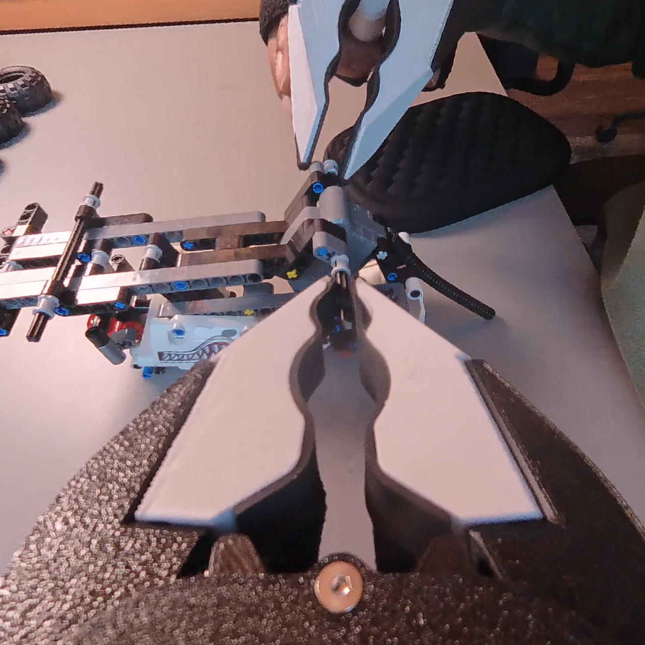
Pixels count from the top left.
The point at (x=5, y=299) appears at a camera distance of 18 cm.
The distance between the lens and the point at (x=582, y=534) is 6 cm.
Measured in 3D, the distance from the point at (x=224, y=147) to the point at (x=284, y=287) is 17 cm.
The point at (x=284, y=287) appears at a camera distance of 27 cm.
Of the point at (x=479, y=514) and the point at (x=75, y=198), the lower depth value goes to the point at (x=479, y=514).
Of the point at (x=218, y=281) and the point at (x=224, y=147), the lower depth value goes to the point at (x=218, y=281).
